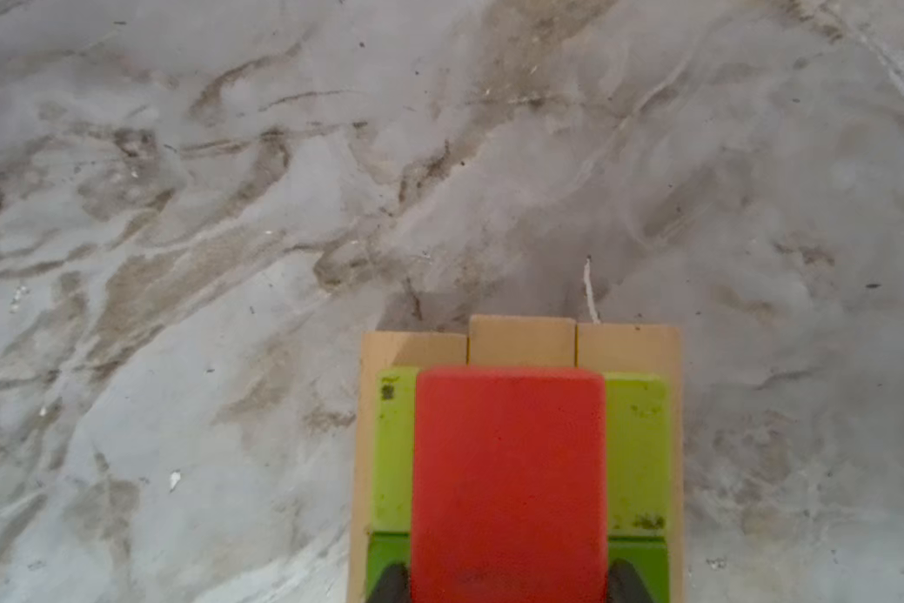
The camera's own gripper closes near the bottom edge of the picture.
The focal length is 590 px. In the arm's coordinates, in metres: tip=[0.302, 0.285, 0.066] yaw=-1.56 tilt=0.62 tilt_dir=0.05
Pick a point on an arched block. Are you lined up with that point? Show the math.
Arched block: pixel (505, 484)
Spot straight below the gripper: (501, 595)
Gap right in the picture ≈ 0.001 m
Gap up in the picture ≈ 0.018 m
Picture right, in the arm's axes = (cos(yaw), sin(yaw)) = (cos(-1.56), sin(-1.56)) = (0.011, -1.000)
Picture up, in the arm's axes = (-sin(yaw), cos(yaw)) = (1.000, 0.011)
Move = gap right × picture right + gap up × picture up = 0.001 × (0.011, -1.000) + 0.018 × (1.000, 0.011) = (0.018, -0.001) m
New position = tip + move = (0.302, 0.285) + (0.018, -0.001) = (0.320, 0.284) m
Distance to move = √(0.018² + (-0.001)²) = 0.018 m
Lined up (within 0.02 m)? 0.018 < 0.02, so yes
